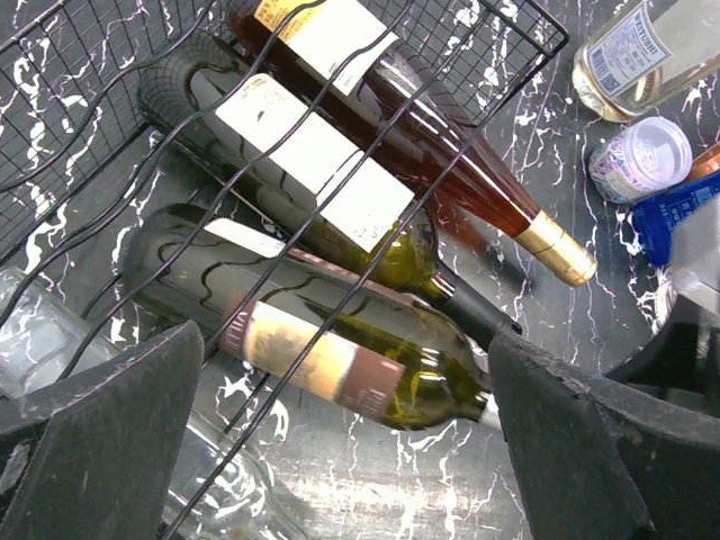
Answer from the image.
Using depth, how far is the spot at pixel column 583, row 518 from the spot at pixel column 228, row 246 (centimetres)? about 23.2 cm
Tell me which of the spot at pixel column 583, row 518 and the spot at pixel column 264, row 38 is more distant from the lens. the spot at pixel column 264, row 38
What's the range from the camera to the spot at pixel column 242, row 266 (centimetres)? about 27.7 cm
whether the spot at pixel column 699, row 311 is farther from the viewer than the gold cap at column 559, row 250 no
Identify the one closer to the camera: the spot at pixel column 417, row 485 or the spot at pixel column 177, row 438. the spot at pixel column 177, row 438
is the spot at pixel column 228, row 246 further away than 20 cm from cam yes
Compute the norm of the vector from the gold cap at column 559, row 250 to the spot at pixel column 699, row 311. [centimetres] about 14.6 cm
